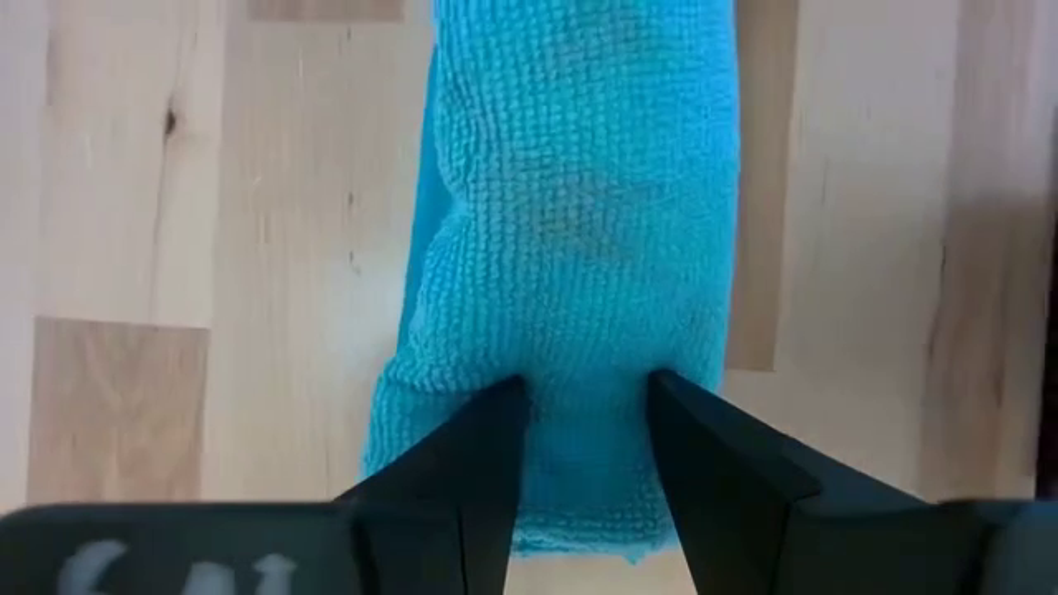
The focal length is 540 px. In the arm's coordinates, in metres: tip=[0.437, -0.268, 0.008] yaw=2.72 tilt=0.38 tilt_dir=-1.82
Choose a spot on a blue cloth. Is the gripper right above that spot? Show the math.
Blue cloth: at (571, 265)
Spot straight below the gripper: (583, 396)
Error right in the picture: about -0.003 m
Error up in the picture: about 0.025 m
Picture right, in the arm's axes = (cos(yaw), sin(yaw)) = (cos(2.72), sin(2.72)) = (-0.912, 0.409)
Picture up, in the arm's axes = (-sin(yaw), cos(yaw)) = (-0.409, -0.912)
Move = error right * picture right + error up * picture up = -0.003 * (-0.912, 0.409) + 0.025 * (-0.409, -0.912) = (-0.007, -0.024) m
New position = tip + move = (0.437, -0.268) + (-0.007, -0.024) = (0.430, -0.292) m
Distance to move = sqrt((-0.007)^2 + (-0.024)^2) = 0.025 m
Lined up (within 0.02 m)? 0.025 >= 0.02, so no
